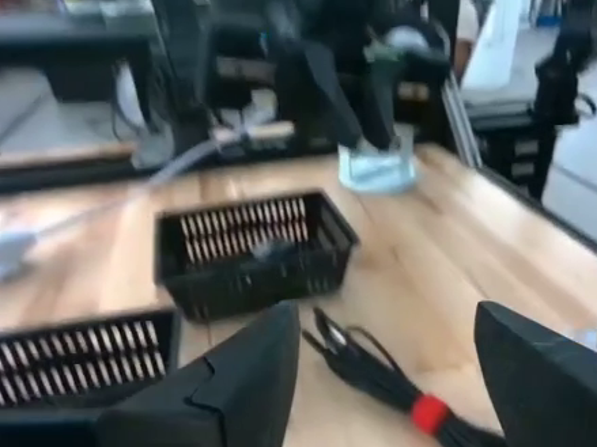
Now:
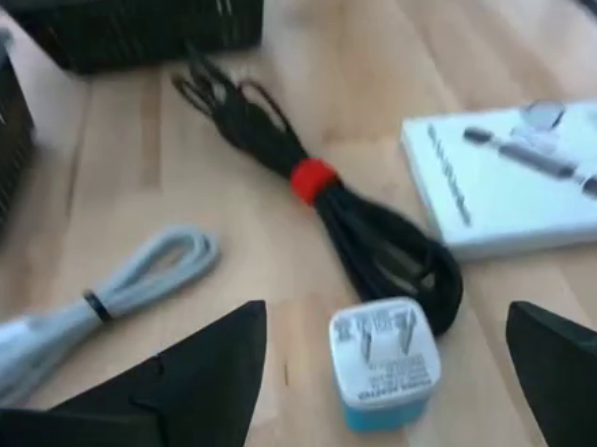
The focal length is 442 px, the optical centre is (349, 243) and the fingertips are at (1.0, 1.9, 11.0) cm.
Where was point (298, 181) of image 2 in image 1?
[419, 416]
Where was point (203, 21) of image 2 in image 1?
[293, 279]
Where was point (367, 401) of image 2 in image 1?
out of view
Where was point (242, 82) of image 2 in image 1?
[348, 327]
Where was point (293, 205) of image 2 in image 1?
[413, 436]
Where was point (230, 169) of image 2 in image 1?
[349, 404]
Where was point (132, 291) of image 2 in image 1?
out of view
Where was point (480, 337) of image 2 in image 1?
out of view
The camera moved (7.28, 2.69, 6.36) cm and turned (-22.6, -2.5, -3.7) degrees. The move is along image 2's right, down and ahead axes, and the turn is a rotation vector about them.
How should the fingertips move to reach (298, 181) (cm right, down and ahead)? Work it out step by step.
Same point in image 1: (419, 416)
Lens distortion: small
With the camera's turn undone = (419, 416) rotated by (22.6, 2.5, 3.7) degrees = (428, 239)
Parallax in x = 428 - 298 = 130 px
Pixels from centre = 428 - 349 = 79 px
Depth = (focal length * move right - pixels from centre * move ahead) / parallax = (442 * 7.28 - 79 * 6.36) / 130 = (3217.76 - 502.44) / 130 = 2715.32 / 130 = 20.9 cm
Right of the camera = (x - centre x) * depth / focal length = (298 - 349) * 20.9 / 442 = -2.4 cm
Down from the camera = (y - centre y) * depth / focal length = (181 - 243) * 20.9 / 442 = -2.9 cm
Offset = (right, down, depth) - fingertips = (-2.4, -2.9, 20.9) - (1.0, 1.9, 11.0) = (-3.4, -4.8, 9.9) cm
Between the fingers? no
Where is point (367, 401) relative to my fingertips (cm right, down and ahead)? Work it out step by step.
Same point in image 1: out of view, so can't triangulate
Depth by eye ≈ 13.5 cm
Right of the camera = (x - centre x) * depth / focal length = (367 - 349) * 13.5 / 442 = 0.5 cm
Down from the camera = (y - centre y) * depth / focal length = (401 - 243) * 13.5 / 442 = 4.8 cm
Offset = (right, down, depth) - fingertips = (0.5, 4.8, 13.5) - (1.0, 1.9, 11.0) = (-0.5, 2.9, 2.5) cm
Between the fingers? no
